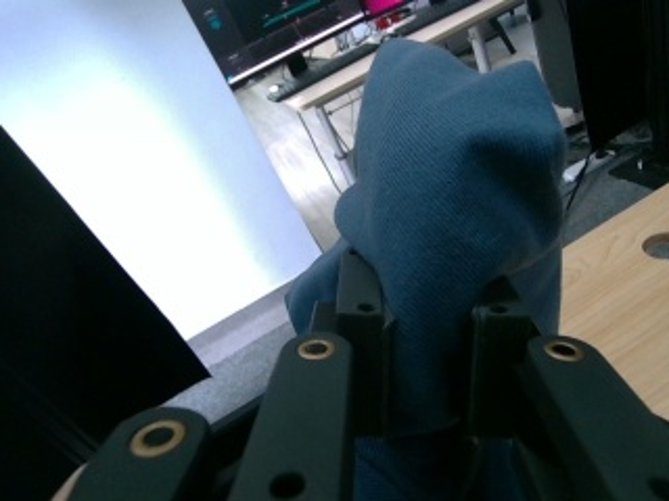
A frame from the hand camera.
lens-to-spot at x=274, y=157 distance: 3.66 meters.
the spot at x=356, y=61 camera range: 1.63 meters.
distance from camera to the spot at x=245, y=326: 1.84 meters.
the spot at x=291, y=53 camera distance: 1.72 meters.
